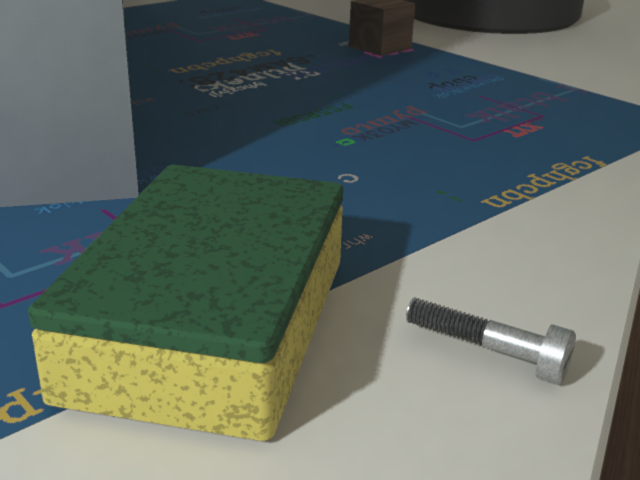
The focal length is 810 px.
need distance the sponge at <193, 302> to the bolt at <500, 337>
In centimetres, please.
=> 8.5
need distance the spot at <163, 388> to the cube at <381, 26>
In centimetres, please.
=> 36.0
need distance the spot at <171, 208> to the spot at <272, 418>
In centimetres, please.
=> 7.8
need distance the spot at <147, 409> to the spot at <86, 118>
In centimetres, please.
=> 13.9
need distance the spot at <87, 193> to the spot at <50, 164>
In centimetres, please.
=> 1.8
